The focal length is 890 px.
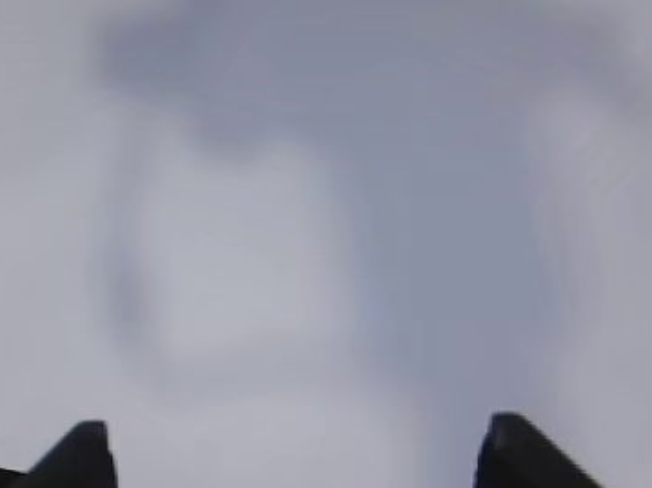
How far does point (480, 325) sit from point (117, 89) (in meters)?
0.150

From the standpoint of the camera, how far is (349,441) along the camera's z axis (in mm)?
319

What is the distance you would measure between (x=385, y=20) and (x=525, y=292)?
0.106 m

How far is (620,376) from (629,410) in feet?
0.043

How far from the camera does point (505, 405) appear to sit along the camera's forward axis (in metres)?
0.319

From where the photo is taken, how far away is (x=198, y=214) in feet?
1.007

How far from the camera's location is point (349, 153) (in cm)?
30.6

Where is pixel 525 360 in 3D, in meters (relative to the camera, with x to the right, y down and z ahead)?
(0.071, 0.041, 0.317)

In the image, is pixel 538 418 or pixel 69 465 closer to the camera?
pixel 69 465

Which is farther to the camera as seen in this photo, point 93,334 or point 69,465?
point 93,334

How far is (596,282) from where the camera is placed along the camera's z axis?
31.5 cm

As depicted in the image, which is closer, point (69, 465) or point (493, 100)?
point (69, 465)

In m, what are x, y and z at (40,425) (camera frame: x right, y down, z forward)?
(-0.101, 0.065, 0.314)

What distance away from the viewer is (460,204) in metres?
0.310

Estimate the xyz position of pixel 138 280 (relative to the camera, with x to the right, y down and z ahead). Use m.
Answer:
(-0.065, 0.013, 0.309)

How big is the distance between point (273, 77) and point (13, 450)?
0.161 m

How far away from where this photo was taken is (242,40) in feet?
0.986

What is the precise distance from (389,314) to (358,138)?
0.063 meters

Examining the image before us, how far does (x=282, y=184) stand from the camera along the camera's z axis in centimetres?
30.7

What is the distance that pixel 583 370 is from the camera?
0.319m

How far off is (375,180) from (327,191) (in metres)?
0.017
